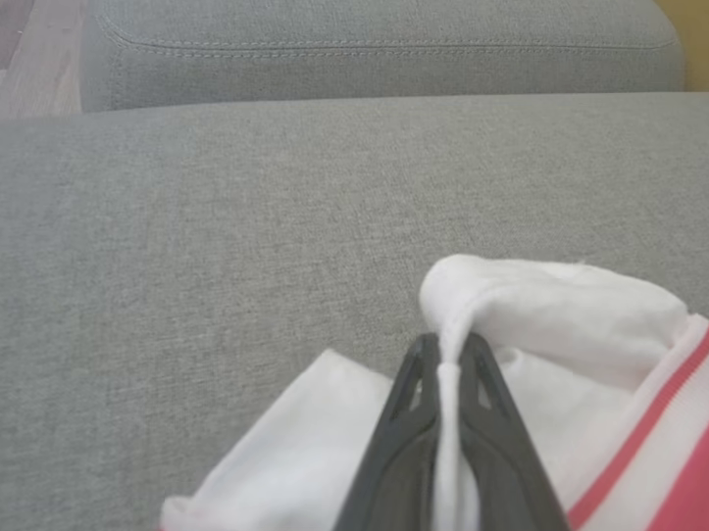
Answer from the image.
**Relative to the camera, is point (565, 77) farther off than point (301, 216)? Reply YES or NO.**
YES

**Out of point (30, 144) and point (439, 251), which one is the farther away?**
Between point (30, 144) and point (439, 251), the greater distance from the camera belongs to point (30, 144).

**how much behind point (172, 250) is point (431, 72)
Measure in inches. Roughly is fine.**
Subtracting the depth of point (172, 250) from that of point (431, 72) gives 9 in.

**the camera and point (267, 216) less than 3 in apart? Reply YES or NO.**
NO

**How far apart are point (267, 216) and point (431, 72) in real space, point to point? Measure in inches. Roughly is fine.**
Measured in 3D, the distance from point (267, 216) to point (431, 72) is 10 in.

